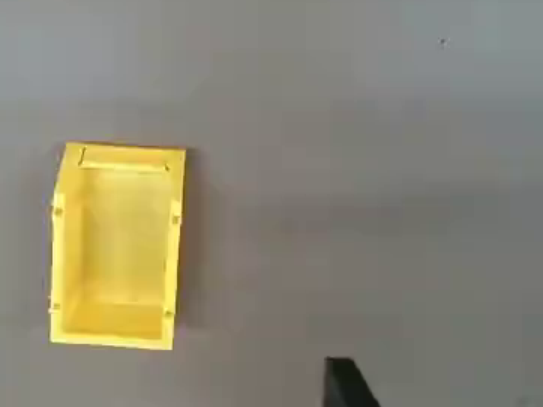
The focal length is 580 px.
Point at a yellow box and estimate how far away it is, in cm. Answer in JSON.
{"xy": [117, 198], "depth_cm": 58.7}
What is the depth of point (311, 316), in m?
0.608
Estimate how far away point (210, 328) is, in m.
0.611
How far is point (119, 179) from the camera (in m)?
0.583
